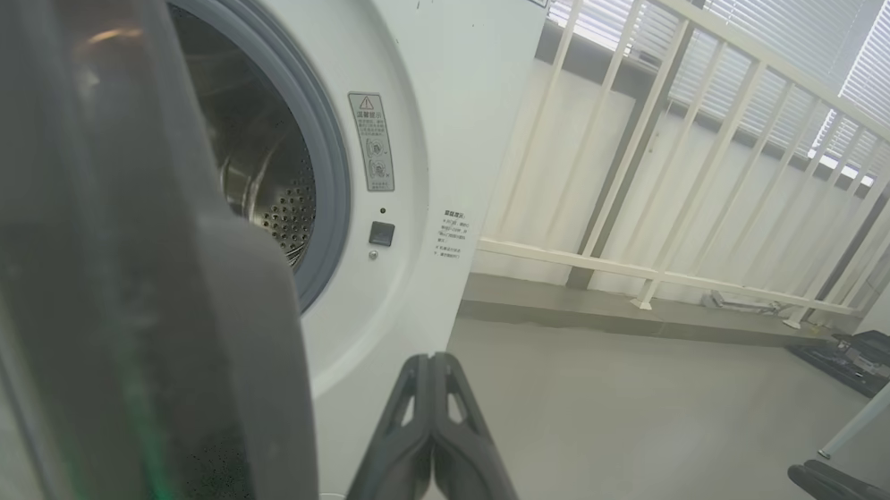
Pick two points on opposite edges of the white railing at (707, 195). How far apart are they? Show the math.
Actual span ≈ 84.0 cm
Edge pixels: (669, 283), (772, 52)
Apparent span = √((772 - 669)² + (283 - 52)²) = 253 px
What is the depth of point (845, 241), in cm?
203.2
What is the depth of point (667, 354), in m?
1.476
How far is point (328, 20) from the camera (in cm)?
31.6
